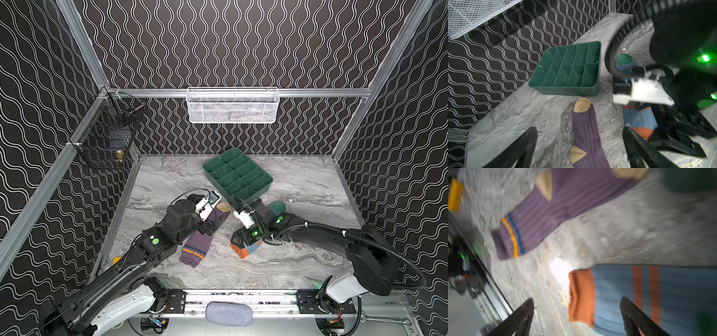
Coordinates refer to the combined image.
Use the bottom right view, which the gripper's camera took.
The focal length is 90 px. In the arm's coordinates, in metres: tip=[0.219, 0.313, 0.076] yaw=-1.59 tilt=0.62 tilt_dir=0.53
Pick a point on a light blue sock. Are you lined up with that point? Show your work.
Light blue sock: pixel (615, 291)
Where the gripper would land, going straight down: (590, 285)
Error right in the picture ≈ 0.038 m
Error up in the picture ≈ -0.006 m
Picture right, in the arm's axes = (cos(yaw), sin(yaw)) = (cos(-1.59), sin(-1.59)) = (-0.019, -1.000)
Picture up, in the arm's axes = (-sin(yaw), cos(yaw)) = (1.000, -0.019)
Move = error right * picture right + error up * picture up = 0.038 * (-0.019, -1.000) + (-0.006) * (1.000, -0.019) = (-0.007, -0.038) m
Goal = tip + move = (0.219, 0.313) + (-0.007, -0.038) = (0.212, 0.275) m
Length of the move = sqrt((-0.007)^2 + (-0.038)^2) = 0.039 m
Lined up (within 0.02 m)? 0.039 >= 0.02, so no
